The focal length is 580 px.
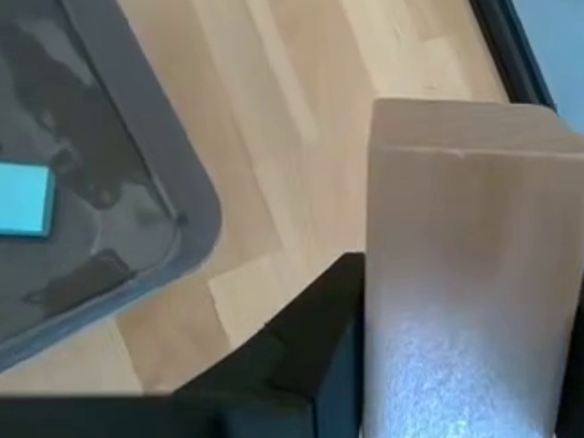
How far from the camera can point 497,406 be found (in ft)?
0.263

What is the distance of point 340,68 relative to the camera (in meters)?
0.367

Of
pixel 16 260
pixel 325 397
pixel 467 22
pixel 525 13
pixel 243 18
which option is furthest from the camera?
pixel 525 13

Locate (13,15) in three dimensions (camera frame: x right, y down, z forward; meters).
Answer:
(-0.143, -0.107, 0.322)

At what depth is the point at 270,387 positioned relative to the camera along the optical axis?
0.210 feet

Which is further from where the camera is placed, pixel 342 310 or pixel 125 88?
pixel 125 88

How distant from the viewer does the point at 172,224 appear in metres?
0.328

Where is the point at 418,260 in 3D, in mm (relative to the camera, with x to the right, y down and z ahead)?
(16, 5, 73)

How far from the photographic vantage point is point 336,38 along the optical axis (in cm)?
37.0

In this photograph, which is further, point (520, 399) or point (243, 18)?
point (243, 18)

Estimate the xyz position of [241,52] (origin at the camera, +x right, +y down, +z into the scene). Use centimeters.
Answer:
(-2.9, -10.0, 35.3)

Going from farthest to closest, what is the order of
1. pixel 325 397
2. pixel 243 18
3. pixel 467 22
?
pixel 467 22, pixel 243 18, pixel 325 397

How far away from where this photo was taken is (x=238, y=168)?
1.122 feet

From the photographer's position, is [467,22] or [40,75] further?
[467,22]

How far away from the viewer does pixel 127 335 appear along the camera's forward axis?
31.5cm

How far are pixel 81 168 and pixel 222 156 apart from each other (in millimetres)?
73

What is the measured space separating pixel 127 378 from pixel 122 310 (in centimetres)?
3.4

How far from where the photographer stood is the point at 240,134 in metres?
0.345

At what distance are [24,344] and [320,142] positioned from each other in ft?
0.617

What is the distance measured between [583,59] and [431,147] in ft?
5.691

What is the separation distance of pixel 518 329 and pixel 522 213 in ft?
0.056

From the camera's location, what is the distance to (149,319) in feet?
1.046

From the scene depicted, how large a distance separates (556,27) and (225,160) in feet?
4.923
